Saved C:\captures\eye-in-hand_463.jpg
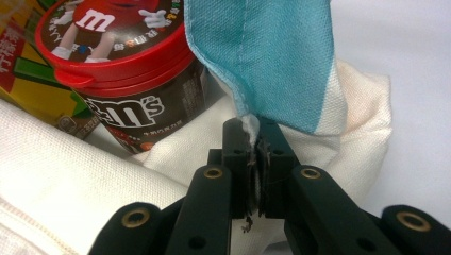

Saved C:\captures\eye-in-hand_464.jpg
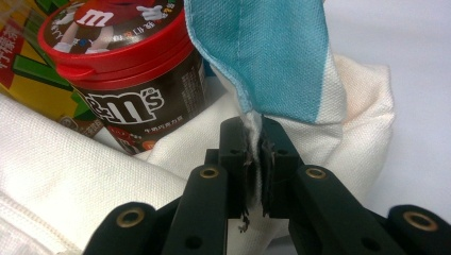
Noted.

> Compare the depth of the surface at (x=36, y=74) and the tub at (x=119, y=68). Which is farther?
The surface at (x=36, y=74) sits farther back.
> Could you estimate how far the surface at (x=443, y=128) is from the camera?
Depth: 5.5 inches.
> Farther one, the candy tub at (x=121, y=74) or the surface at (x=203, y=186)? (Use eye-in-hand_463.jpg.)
It would be the candy tub at (x=121, y=74).
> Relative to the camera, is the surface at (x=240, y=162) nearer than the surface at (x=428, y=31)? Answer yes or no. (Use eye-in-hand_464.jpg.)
yes
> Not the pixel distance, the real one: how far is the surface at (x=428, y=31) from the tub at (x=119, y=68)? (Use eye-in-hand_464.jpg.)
The distance is about 9.9 inches.
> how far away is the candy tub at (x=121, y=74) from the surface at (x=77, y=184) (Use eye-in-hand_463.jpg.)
Straight line: 2.3 inches.
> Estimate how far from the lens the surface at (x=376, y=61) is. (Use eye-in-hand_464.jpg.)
The depth is 7.2 inches.
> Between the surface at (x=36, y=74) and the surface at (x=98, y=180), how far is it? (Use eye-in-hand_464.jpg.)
Around 2.5 inches.
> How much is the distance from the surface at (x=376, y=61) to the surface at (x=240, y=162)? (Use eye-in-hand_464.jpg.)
Somewhere around 7.0 inches.
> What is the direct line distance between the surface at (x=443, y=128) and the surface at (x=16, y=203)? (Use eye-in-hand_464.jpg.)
roughly 9.1 inches
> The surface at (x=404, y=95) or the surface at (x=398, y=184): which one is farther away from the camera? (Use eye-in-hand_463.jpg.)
The surface at (x=404, y=95) is further away.
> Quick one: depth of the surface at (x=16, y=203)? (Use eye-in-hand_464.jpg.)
Maybe 4.1 inches.
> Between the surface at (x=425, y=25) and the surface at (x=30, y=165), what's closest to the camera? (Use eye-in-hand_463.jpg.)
The surface at (x=30, y=165), I think.
